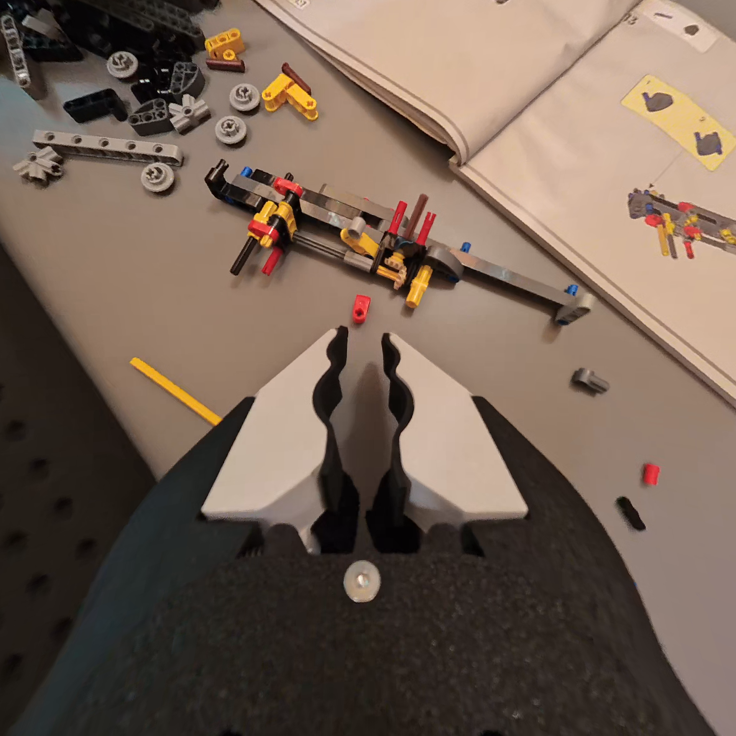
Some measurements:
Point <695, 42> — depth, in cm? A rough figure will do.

20

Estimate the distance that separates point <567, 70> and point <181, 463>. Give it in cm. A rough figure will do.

30

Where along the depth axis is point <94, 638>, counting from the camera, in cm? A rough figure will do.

5

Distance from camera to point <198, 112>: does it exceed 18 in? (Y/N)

N

